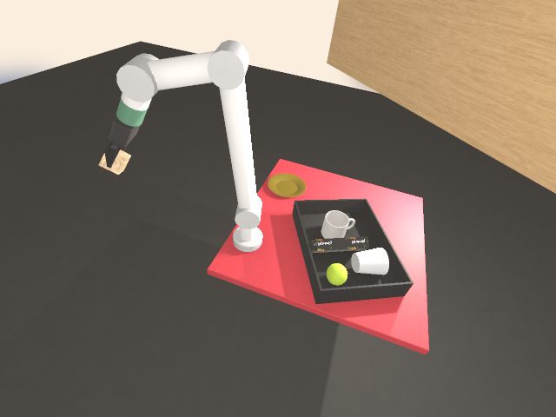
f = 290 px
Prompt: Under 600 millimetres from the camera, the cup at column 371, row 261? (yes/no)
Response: no

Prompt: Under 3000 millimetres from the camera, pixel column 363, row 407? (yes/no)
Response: yes

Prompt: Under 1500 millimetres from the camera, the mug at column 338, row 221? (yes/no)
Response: yes

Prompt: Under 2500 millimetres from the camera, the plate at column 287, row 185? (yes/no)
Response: yes

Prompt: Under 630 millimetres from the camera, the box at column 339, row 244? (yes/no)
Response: no

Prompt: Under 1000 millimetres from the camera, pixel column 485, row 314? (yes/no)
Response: no

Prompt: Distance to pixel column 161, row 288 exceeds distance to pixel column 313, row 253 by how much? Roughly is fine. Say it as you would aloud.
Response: eight hundred forty-one millimetres

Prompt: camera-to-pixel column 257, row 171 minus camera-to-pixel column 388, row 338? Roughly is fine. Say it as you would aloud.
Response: two thousand seventy-five millimetres

